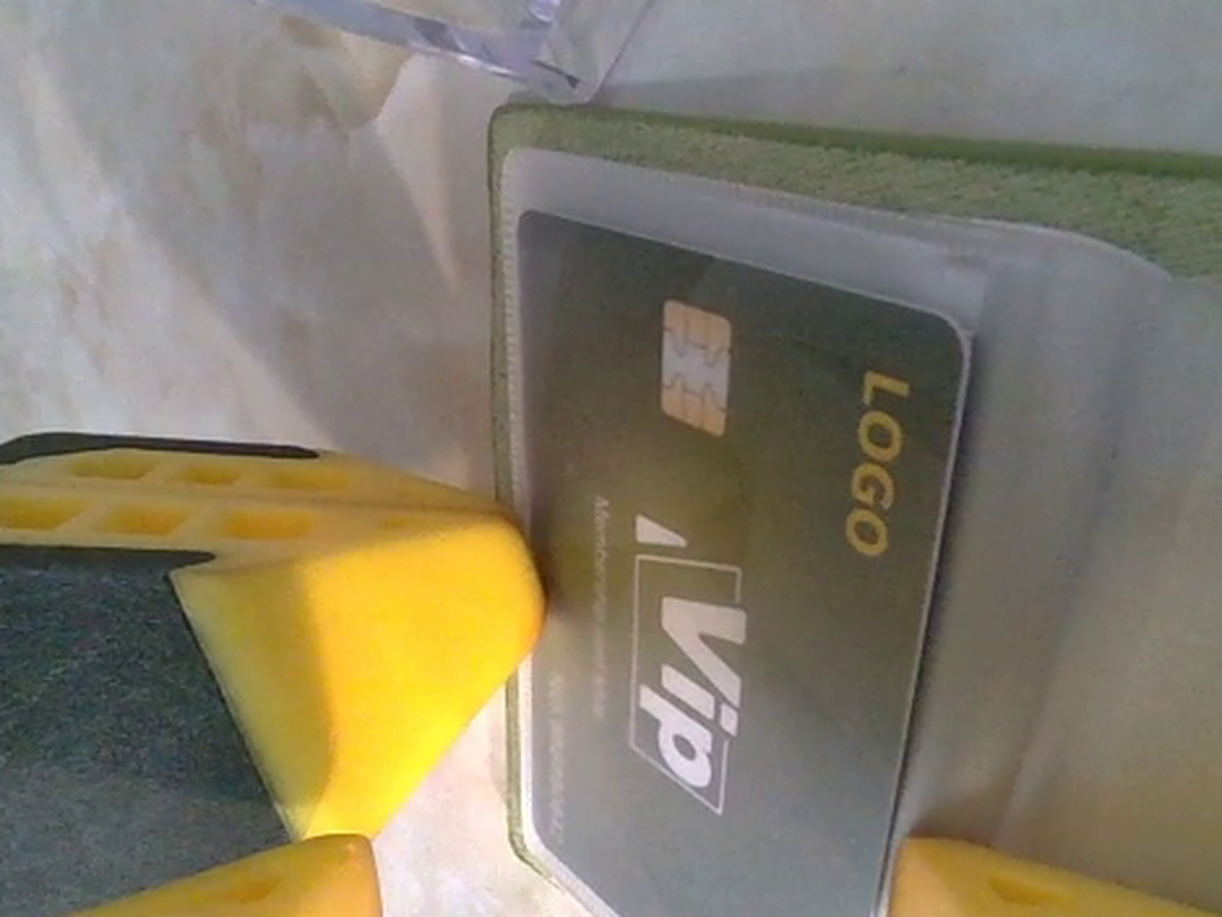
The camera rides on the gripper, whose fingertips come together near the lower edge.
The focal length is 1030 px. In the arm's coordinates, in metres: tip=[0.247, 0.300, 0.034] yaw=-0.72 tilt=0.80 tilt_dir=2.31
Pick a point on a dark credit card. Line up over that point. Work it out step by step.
Dark credit card: pixel (741, 649)
Spot straight below the gripper: (750, 814)
Error right in the image ≈ -0.002 m
Error up in the image ≈ 0.018 m
Image right, in the arm's axes = (cos(yaw), sin(yaw)) = (cos(-0.72), sin(-0.72)) = (0.752, -0.659)
Image up, in the arm's axes = (-sin(yaw), cos(yaw)) = (0.659, 0.752)
Move = error right × image right + error up × image up = -0.002 × (0.752, -0.659) + 0.018 × (0.659, 0.752) = (0.010, 0.015) m
Target = tip + move = (0.247, 0.300) + (0.010, 0.015) = (0.257, 0.315) m
Distance to move = √(0.010² + 0.015²) = 0.018 m
Lined up before the move (within 0.02 m)? 0.018 < 0.02, so yes
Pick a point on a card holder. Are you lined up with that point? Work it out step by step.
Card holder: pixel (978, 173)
Spot straight below the gripper: (750, 814)
Error right in the image ≈ 0.013 m
Error up in the image ≈ 0.062 m
Image right, in the arm's axes = (cos(yaw), sin(yaw)) = (cos(-0.72), sin(-0.72)) = (0.752, -0.659)
Image up, in the arm's axes = (-sin(yaw), cos(yaw)) = (0.659, 0.752)
Move = error right × image right + error up × image up = 0.013 × (0.752, -0.659) + 0.062 × (0.659, 0.752) = (0.051, 0.038) m
Target = tip + move = (0.247, 0.300) + (0.051, 0.038) = (0.298, 0.338) m
Distance to move = √(0.051² + 0.038²) = 0.064 m
Lined up (within 0.02 m)? 0.064 ≥ 0.02, so no
